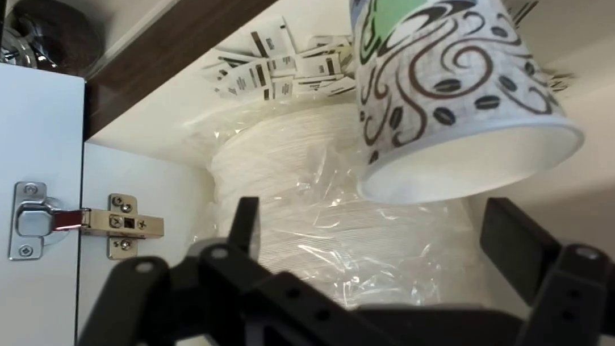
1. What's the camera depth reading for the patterned cup at (442, 68) (cm)? Reply in plain English.
That's 15.3cm.
2. is the point at (354, 268) nearer to camera compared to the point at (484, 338)
Nope.
3. How much extra distance from the camera does the point at (112, 80) have compared with the point at (372, 132) (cm)? Reply in plain English.
I'd say 16.3cm.
